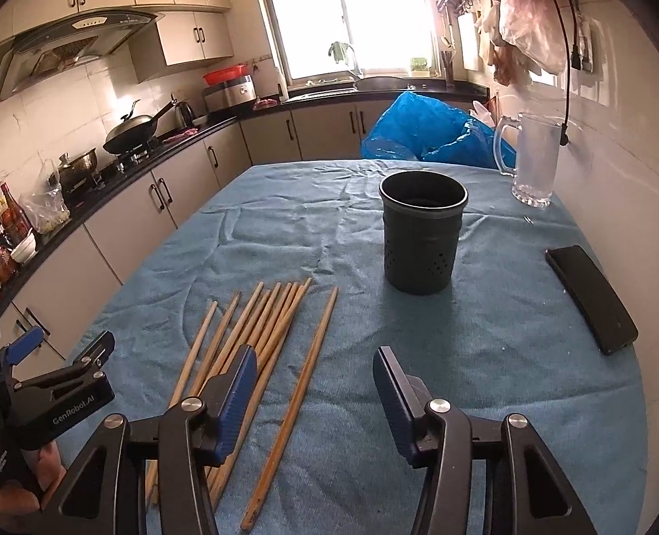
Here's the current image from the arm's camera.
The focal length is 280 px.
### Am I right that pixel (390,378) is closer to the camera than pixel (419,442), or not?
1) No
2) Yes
1

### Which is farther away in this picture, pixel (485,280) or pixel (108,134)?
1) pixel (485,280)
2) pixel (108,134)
2

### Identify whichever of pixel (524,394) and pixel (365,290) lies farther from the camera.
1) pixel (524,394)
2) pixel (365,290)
2

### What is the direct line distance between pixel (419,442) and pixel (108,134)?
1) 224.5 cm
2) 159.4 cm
2

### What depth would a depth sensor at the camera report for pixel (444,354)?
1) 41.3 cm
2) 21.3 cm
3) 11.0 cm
2

